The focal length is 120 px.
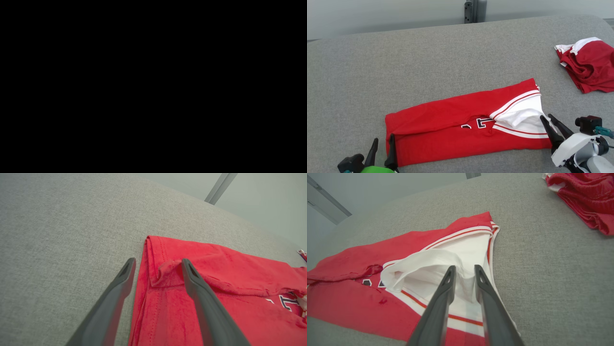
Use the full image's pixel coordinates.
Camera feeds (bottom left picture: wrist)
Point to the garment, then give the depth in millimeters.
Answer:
(215,269), 163 millimeters

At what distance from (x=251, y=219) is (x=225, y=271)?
78.3 cm

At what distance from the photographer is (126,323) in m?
0.113

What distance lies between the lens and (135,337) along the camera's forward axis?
0.104 meters

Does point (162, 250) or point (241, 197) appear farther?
point (241, 197)

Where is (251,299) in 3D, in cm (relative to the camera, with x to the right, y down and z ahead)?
(14.1, 6.4, 16.3)

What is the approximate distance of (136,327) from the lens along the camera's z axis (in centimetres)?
10.8

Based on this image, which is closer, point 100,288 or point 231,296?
point 100,288

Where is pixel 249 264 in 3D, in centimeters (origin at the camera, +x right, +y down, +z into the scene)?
(16.5, 1.6, 19.7)

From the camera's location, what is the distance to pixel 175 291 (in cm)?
14.1

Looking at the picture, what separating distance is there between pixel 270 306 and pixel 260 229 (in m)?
0.330

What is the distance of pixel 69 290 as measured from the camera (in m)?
0.113

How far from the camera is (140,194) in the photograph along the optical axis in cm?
25.1

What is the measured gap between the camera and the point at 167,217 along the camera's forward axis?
225mm

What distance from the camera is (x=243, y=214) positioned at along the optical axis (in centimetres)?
69.6

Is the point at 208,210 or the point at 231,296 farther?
the point at 208,210

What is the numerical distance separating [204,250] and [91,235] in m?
0.162

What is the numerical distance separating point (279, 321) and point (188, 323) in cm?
15.2
